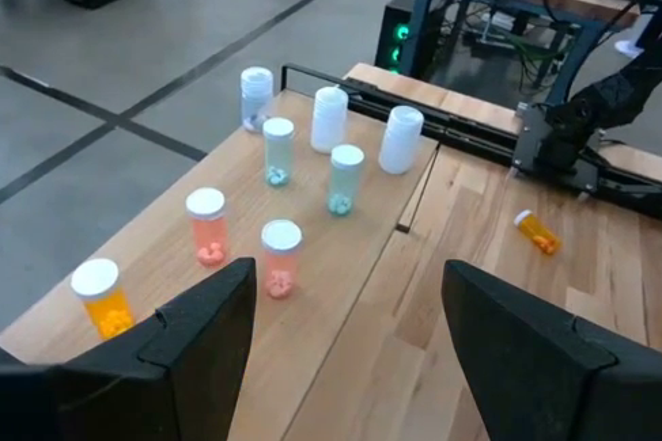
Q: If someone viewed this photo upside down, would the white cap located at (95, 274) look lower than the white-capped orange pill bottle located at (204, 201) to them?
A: no
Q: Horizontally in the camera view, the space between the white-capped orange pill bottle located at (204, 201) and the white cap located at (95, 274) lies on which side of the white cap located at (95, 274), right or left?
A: right
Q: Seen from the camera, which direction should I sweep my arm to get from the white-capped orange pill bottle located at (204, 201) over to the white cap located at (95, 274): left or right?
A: left
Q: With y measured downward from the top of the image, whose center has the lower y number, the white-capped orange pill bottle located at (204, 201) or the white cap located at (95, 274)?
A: the white-capped orange pill bottle
